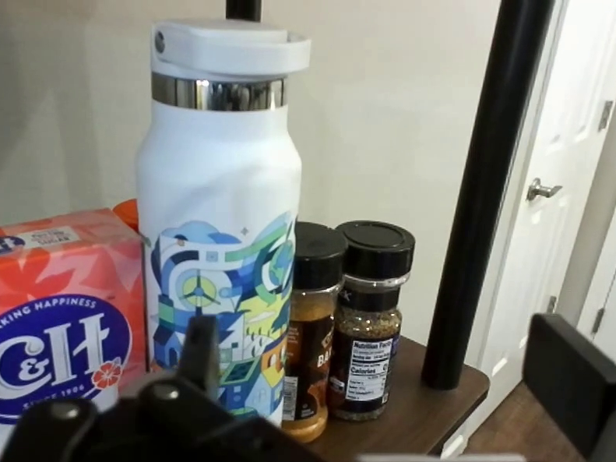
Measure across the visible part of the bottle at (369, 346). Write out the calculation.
Physical span ≈ 14.0 cm
Edges: (366, 419), (376, 222)
Span in the image = √((376 - 366)² + (419 - 222)²) = 197 px
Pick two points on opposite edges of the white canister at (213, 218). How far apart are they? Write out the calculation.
Physical span ≈ 6.9 cm
Edges: (139, 212), (292, 225)
Span in the image = √((292 - 139)² + (225 - 212)²) = 154 px
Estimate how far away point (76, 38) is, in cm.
52.4
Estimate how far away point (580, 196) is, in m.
2.143
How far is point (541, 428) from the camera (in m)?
2.296
